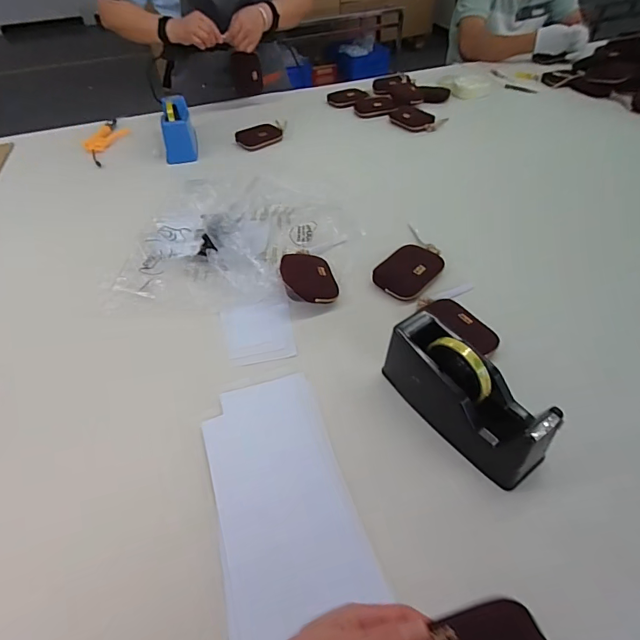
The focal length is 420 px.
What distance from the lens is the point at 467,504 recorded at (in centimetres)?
49.1

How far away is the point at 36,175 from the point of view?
3.053ft

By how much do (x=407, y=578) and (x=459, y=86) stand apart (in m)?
1.17

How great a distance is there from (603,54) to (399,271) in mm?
955

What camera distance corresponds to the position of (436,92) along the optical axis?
112.4 centimetres

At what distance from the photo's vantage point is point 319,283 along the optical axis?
0.65 m

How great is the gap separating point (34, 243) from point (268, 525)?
0.65m

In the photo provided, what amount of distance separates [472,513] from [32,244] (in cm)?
81.3

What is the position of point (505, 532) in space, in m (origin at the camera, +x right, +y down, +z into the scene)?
(0.207, 0.237, 0.463)

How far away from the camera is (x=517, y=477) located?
0.43m

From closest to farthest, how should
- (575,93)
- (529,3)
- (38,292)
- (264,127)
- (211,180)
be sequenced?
(38,292)
(211,180)
(264,127)
(575,93)
(529,3)

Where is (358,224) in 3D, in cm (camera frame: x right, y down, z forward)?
(7.2, -17.5, 76.3)

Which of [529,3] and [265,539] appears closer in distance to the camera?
[265,539]

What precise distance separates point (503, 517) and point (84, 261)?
28.65 inches

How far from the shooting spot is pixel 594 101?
108.0 centimetres

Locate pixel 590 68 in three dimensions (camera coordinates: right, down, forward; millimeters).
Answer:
(712, -662, 1096)

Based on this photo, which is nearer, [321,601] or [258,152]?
[321,601]

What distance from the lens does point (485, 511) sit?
47.4cm

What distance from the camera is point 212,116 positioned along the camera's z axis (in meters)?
1.13

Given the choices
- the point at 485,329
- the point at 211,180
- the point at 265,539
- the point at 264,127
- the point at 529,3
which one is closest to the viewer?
the point at 265,539

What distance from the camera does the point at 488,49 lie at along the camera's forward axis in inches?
50.93

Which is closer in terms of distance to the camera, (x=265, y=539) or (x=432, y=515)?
(x=265, y=539)

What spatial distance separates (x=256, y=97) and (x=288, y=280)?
0.79m
